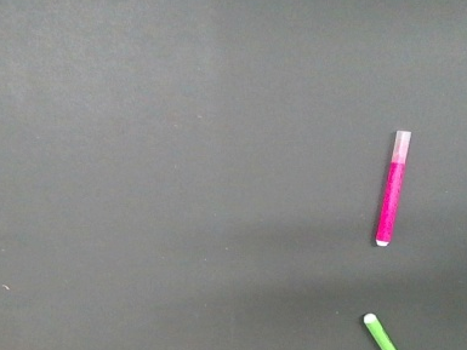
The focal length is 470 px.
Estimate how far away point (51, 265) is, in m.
0.553
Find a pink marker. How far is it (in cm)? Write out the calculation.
Location: (391, 204)
Opposite edges: (382, 246), (404, 132)
Apparent span = √((404 − 382)² + (246 − 132)²) = 116 px
True span ≈ 13.0 cm
Depth = focal length × true span / apparent span = 470 × 13.0 / 116 = 52.7 cm
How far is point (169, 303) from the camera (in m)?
0.569
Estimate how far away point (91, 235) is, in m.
0.545
